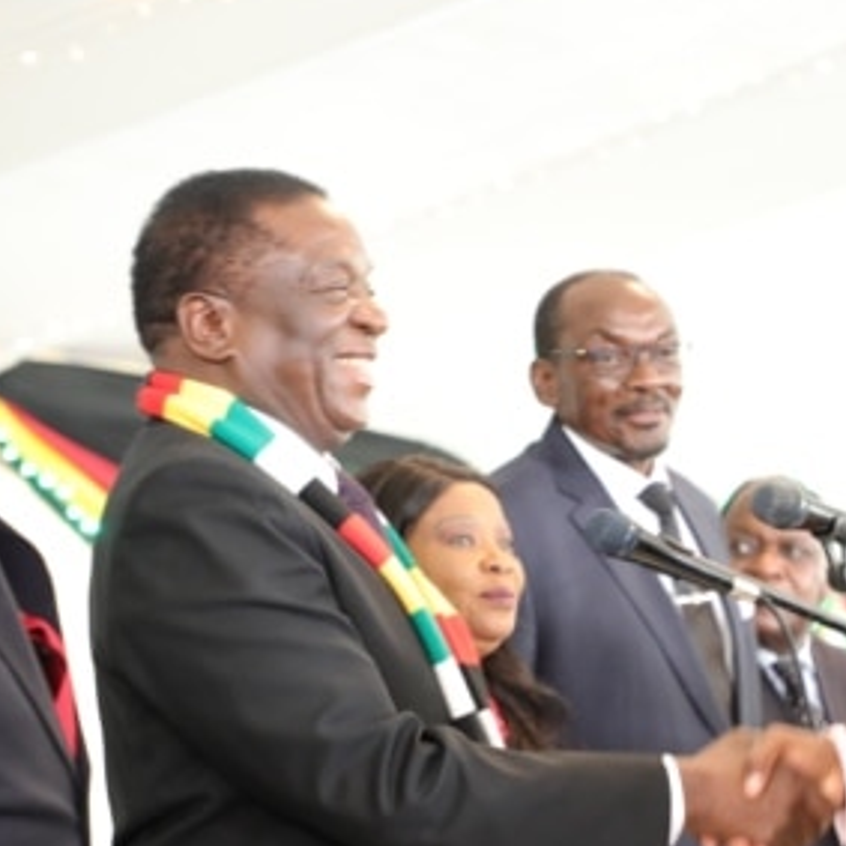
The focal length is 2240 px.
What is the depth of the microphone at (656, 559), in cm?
393.2
